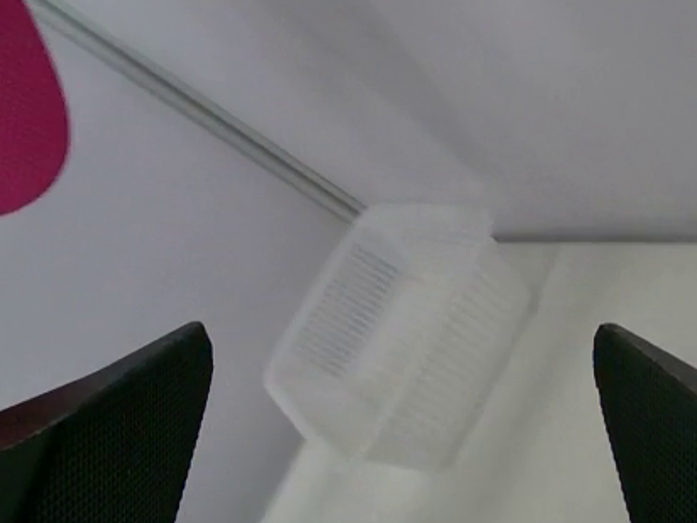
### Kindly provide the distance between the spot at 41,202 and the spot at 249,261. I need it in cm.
Around 26.3cm.

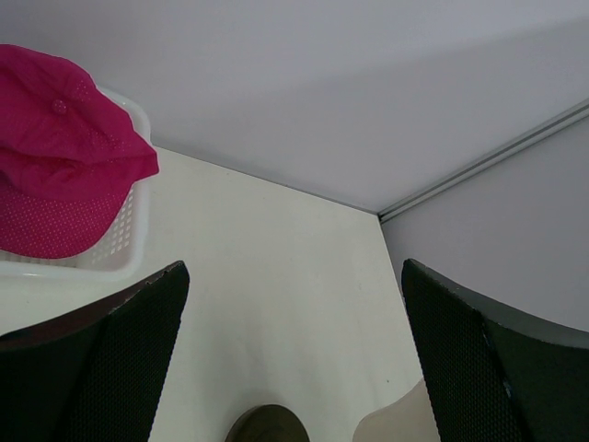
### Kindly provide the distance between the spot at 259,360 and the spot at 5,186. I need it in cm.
Around 41.3cm.

